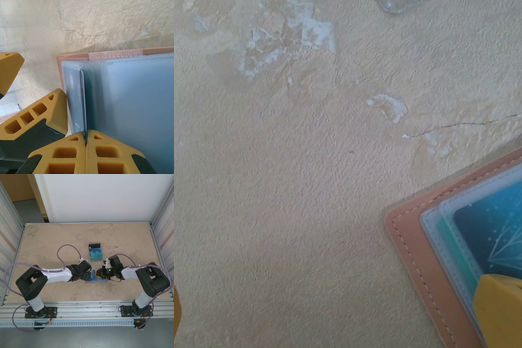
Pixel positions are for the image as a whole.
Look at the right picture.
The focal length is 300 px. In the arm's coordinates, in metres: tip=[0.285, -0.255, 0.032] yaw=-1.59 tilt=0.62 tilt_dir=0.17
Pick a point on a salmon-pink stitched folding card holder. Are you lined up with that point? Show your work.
Salmon-pink stitched folding card holder: pixel (416, 249)
Spot straight below the gripper: (329, 282)
Error right in the picture ≈ 0.032 m
Error up in the picture ≈ 0.013 m
Picture right, in the arm's axes = (cos(yaw), sin(yaw)) = (cos(-1.59), sin(-1.59)) = (-0.019, -1.000)
Picture up, in the arm's axes = (-sin(yaw), cos(yaw)) = (1.000, -0.019)
Move = error right · picture right + error up · picture up = 0.032 · (-0.019, -1.000) + 0.013 · (1.000, -0.019) = (0.012, -0.032) m
Target = tip + move = (0.285, -0.255) + (0.012, -0.032) = (0.297, -0.287) m
Distance to move = √(0.012² + (-0.032)²) = 0.034 m
Lined up (within 0.02 m)? 0.034 ≥ 0.02, so no
